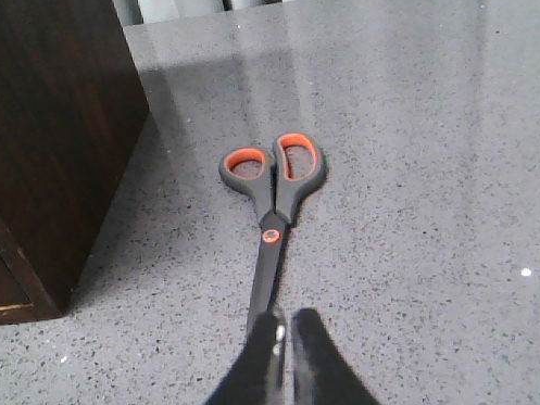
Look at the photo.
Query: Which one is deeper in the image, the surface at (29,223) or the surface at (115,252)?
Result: The surface at (115,252).
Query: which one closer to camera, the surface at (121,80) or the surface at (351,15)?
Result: The surface at (121,80).
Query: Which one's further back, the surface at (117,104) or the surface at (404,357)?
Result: The surface at (117,104).
